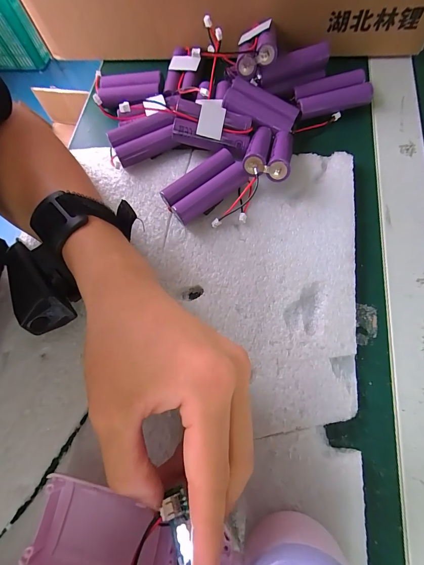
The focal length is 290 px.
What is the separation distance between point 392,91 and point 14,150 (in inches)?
13.41

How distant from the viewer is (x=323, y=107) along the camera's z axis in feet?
0.893

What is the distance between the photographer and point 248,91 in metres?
0.261

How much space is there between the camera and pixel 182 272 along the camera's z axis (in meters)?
0.227

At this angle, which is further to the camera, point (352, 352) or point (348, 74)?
point (348, 74)

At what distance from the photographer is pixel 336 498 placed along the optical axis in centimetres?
16.4

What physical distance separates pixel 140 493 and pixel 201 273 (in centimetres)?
14.1

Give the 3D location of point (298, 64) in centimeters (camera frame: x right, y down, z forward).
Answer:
(8.2, -20.6, 27.4)

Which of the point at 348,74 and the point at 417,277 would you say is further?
the point at 348,74

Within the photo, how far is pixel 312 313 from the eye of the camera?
20.7 centimetres

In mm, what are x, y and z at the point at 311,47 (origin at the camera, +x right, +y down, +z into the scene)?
(93, -218, 268)

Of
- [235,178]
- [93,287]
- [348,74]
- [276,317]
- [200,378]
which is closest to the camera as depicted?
[200,378]

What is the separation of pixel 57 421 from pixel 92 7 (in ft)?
1.243

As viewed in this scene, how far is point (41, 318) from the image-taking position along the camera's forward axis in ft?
0.607

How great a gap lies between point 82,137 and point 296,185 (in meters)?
0.254

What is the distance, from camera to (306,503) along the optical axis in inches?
6.48

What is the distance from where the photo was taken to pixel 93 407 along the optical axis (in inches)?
5.03

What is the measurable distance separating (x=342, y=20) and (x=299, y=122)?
0.336 feet

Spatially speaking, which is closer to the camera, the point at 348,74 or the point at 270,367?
the point at 270,367

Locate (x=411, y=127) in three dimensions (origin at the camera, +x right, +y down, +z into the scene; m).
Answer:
(0.183, -0.143, 0.266)

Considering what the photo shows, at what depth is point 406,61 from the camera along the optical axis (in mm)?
296

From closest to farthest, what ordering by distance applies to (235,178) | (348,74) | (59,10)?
1. (235,178)
2. (348,74)
3. (59,10)

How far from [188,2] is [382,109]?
0.796ft
